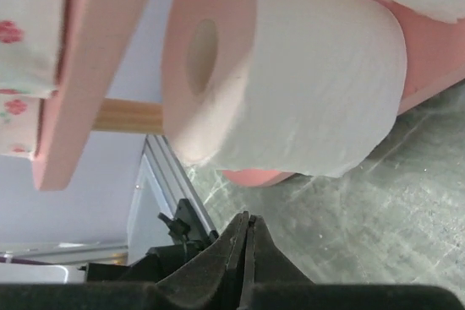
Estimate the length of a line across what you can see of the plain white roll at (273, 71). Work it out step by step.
True size: about 14.0 cm
Edges: (162, 65), (403, 80)
Size in the image = sqrt((403 - 162)^2 + (80 - 65)^2) = 241 px
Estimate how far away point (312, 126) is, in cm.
18.0
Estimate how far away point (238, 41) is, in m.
0.15
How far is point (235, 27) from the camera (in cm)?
15.7
